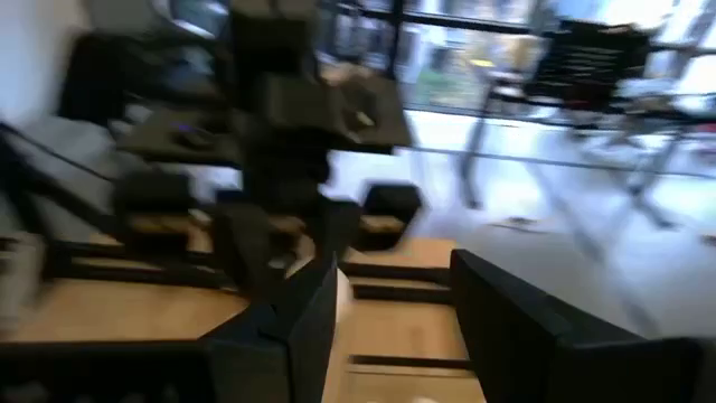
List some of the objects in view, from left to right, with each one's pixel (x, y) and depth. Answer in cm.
black metal rail: [75, 249], 67.2 cm
black metal rail: [77, 271], 65.0 cm
black metal rail: [356, 359], 58.5 cm
black folding chair: [583, 65], 196.5 cm

